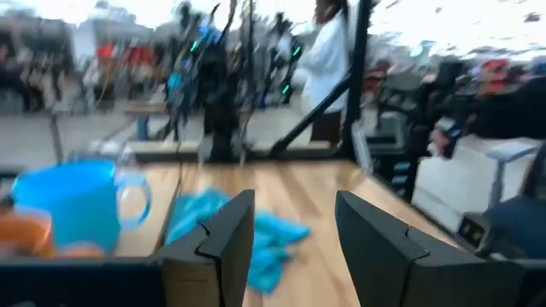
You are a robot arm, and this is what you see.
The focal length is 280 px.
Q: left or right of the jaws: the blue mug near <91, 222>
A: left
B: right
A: A
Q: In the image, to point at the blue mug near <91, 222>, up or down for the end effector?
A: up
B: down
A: B
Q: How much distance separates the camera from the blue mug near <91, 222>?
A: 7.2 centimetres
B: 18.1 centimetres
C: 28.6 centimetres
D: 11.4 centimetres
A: C
